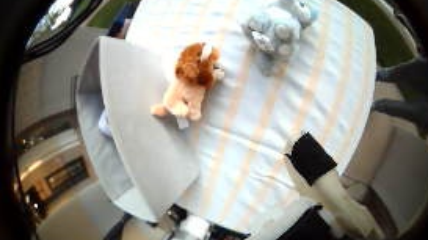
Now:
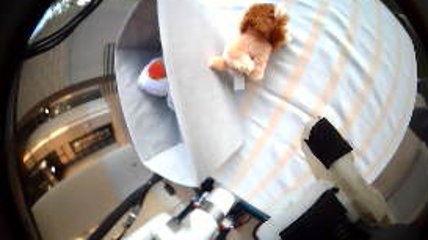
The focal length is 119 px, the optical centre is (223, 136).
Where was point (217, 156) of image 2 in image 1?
[171, 192]
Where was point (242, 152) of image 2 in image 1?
[200, 181]
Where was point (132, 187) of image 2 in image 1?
[110, 224]
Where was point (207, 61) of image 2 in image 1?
[150, 109]
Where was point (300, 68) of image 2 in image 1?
[235, 99]
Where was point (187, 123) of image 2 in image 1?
[134, 171]
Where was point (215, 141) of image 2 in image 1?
[166, 180]
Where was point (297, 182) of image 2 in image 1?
[259, 202]
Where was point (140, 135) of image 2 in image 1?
[106, 175]
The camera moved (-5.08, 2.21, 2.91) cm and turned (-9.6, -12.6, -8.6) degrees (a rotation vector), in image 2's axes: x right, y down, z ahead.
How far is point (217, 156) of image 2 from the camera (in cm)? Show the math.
Match in image 1: (171, 192)
Lens distortion: too large to triangulate
Depth by eye: about 19.5 cm
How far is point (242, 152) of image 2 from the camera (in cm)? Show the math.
Match in image 1: (200, 181)
Lens distortion: small
Corrected for the turn = (200, 181) rotated by (9.6, 12.6, 8.6) degrees = (222, 157)
Shift in x = 222 - 242 = -20 px
Pixels from centre = 222 - 223 = -1 px
Depth = (focal length * move right - pixels from centre * move ahead) / shift = (119 * (-5.08) - (-1) * 2.91) / (-20) = (-604.52 - (-2.91)) / (-20) = -601.61 / (-20) = 30.1 cm
